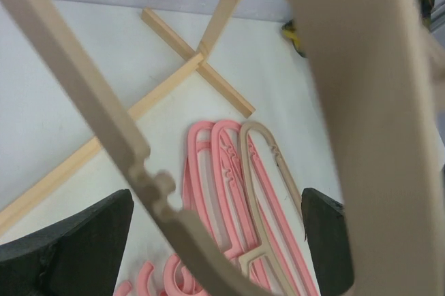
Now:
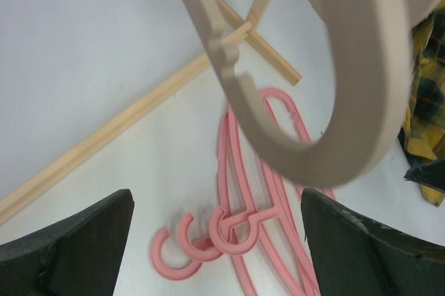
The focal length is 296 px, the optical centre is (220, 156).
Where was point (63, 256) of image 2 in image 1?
on the gripper
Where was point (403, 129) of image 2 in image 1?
hidden
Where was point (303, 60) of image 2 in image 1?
[255, 89]
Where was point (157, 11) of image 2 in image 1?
[101, 42]
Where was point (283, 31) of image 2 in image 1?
[234, 61]
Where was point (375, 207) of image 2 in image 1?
hidden
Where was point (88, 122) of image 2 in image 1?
[25, 172]
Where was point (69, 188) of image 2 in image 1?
hidden
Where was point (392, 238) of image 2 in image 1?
on the gripper
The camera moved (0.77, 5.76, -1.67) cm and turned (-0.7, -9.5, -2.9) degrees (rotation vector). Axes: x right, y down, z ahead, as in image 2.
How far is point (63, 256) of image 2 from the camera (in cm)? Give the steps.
In image 1: it moves with the camera, so can't triangulate
Depth ≈ 8.2 cm
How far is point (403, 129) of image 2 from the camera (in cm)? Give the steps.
In image 1: hidden, so can't triangulate
Depth ≈ 55.5 cm
